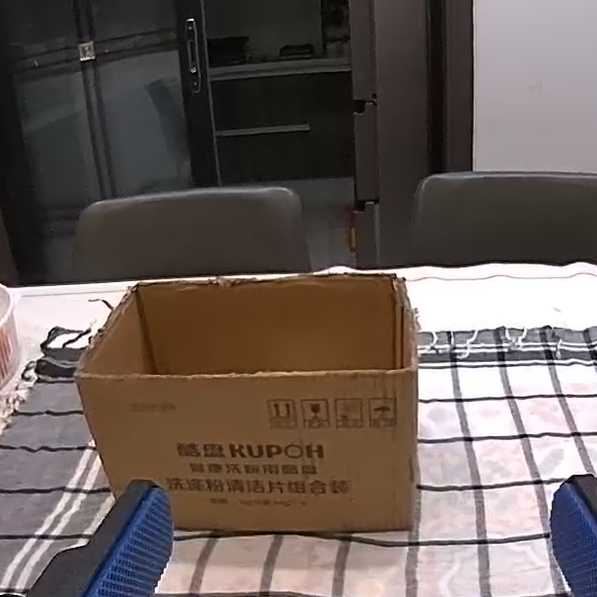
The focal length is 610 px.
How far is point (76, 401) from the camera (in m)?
0.606
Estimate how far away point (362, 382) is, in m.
0.374
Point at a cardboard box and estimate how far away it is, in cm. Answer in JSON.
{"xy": [263, 404], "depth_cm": 38.2}
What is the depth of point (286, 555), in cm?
43.3
